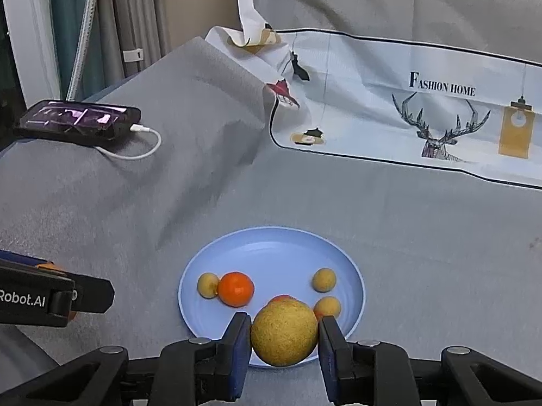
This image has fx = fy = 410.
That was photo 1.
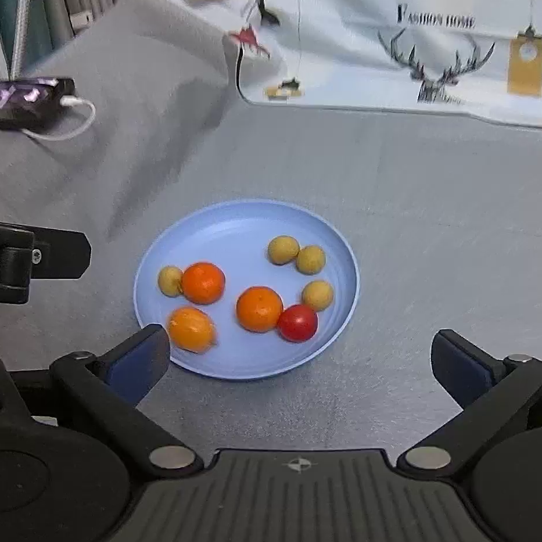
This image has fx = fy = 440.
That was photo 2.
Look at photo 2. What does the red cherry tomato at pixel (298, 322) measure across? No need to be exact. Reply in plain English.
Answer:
The span of the red cherry tomato at pixel (298, 322) from edge to edge is 0.03m.
